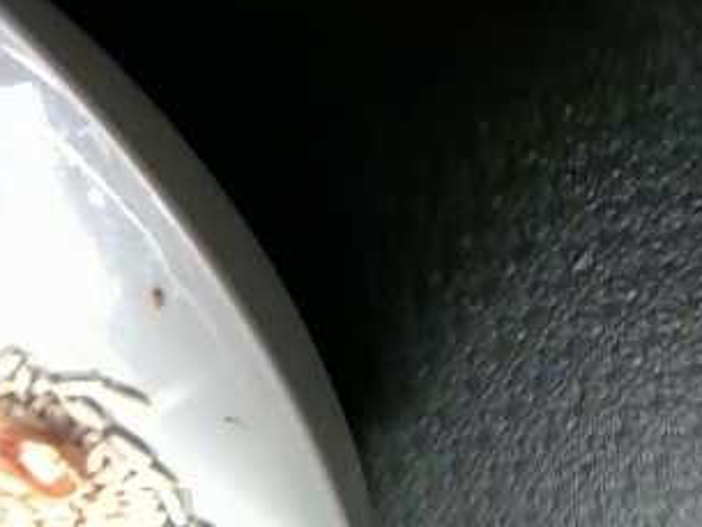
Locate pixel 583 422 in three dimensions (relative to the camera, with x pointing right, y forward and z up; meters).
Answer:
(0.032, 0.100, -0.022)

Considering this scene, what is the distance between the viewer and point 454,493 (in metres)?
0.110

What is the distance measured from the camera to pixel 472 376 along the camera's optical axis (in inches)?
4.02

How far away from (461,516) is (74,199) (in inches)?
2.84

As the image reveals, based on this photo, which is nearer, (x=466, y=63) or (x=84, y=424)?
(x=466, y=63)

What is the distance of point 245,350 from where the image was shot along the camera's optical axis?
10.3 centimetres

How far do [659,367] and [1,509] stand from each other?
0.107 metres

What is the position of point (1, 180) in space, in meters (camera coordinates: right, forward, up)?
(-0.048, 0.107, 0.011)

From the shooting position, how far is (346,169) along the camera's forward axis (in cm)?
9.7

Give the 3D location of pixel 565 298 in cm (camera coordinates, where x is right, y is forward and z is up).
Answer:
(2.7, 9.4, -0.4)

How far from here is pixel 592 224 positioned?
0.090m

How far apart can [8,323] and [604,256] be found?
0.087 m

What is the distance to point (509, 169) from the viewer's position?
3.58 inches

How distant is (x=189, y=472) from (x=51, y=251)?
0.126 feet

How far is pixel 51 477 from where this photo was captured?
0.121 metres

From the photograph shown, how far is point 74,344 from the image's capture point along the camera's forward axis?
0.112 metres

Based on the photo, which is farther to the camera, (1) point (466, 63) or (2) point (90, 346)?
(2) point (90, 346)

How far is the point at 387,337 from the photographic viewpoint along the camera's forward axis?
104 millimetres

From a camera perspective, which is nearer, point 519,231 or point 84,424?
point 519,231

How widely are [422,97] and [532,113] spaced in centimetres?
1.3
